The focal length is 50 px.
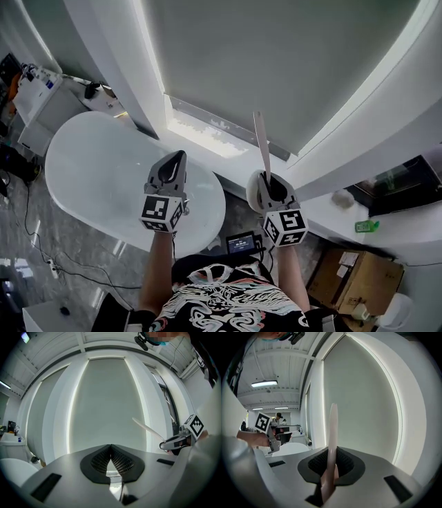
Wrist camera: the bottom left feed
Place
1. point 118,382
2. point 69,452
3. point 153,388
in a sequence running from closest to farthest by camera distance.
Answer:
point 153,388 → point 69,452 → point 118,382

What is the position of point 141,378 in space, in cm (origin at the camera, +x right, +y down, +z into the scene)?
(37.7, -51.5, 49.5)

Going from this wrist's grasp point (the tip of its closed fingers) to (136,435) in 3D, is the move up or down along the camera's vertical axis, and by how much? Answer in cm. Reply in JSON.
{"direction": "down", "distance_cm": 10.5}

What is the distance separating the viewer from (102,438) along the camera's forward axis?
453 millimetres

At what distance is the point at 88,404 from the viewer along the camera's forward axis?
1.708ft

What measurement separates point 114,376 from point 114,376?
0.020 meters

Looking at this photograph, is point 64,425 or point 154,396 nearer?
point 154,396

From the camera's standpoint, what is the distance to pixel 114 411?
19.90 inches

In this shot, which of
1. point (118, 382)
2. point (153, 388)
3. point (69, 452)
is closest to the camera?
point (153, 388)

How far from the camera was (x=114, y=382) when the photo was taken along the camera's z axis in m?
0.589

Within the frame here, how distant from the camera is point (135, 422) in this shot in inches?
19.17

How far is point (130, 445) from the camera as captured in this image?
0.439 m

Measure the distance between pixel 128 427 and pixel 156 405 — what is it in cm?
32.0

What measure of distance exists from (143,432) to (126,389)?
52.9 cm

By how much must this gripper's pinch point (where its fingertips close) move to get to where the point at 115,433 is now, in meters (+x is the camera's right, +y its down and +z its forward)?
(0.035, 0.071, 0.353)

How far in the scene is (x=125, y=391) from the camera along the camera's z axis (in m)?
0.559

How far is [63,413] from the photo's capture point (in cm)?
41.7

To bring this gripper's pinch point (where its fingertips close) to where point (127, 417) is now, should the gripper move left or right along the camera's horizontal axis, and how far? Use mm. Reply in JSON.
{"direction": "right", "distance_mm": 152}

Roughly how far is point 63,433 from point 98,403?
0.477 meters

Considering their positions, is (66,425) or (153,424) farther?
(66,425)

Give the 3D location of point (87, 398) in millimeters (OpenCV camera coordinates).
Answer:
(-270, -235, 534)

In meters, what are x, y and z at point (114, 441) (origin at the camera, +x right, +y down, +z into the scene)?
(0.033, 0.198, 0.448)

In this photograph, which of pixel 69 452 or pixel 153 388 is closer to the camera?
pixel 153 388

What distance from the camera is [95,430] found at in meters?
0.467

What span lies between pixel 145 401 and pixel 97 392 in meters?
0.545

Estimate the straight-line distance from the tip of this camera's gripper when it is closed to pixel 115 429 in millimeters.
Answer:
364

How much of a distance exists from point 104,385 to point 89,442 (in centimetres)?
66.5
